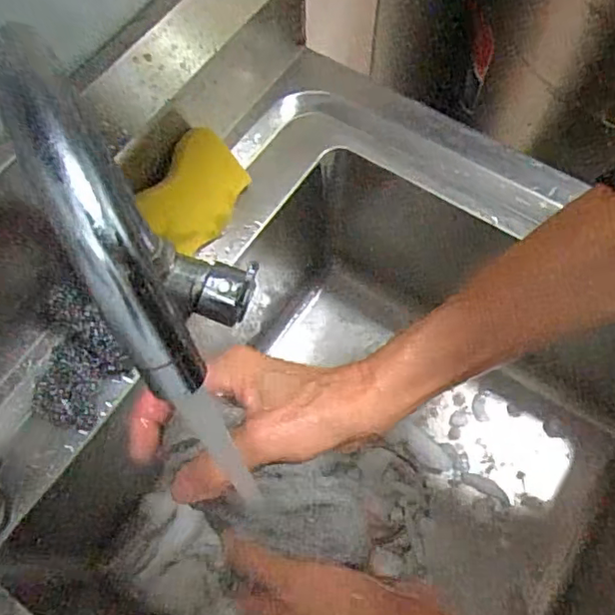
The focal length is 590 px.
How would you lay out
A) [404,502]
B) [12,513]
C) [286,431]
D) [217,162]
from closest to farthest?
[286,431]
[12,513]
[217,162]
[404,502]

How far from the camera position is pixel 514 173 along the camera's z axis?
51.3cm

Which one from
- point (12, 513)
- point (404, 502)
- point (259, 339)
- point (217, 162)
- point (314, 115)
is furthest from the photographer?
point (259, 339)

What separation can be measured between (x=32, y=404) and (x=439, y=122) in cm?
41.9

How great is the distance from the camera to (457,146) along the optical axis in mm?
528

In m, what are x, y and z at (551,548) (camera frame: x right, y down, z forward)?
(0.247, 0.244, 0.595)

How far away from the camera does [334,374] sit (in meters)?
0.349

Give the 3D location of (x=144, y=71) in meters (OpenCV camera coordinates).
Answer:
(-0.119, -0.172, 0.428)

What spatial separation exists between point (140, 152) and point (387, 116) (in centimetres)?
23.2

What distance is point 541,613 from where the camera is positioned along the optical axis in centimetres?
56.8

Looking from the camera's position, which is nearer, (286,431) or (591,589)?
(286,431)

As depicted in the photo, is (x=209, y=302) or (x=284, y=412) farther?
(x=209, y=302)

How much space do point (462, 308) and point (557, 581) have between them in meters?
0.396

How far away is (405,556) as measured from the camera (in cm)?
59.8

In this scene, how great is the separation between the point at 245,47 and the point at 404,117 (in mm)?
157

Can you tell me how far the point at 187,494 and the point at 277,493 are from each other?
0.050 metres

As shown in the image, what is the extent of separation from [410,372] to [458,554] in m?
0.353

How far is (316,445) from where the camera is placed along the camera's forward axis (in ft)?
1.077

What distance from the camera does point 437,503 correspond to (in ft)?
2.033

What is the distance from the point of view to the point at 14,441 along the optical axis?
43.5 centimetres

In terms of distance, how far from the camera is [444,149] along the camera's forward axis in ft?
1.731

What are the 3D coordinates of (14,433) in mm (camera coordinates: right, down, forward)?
(-217, 94, 436)
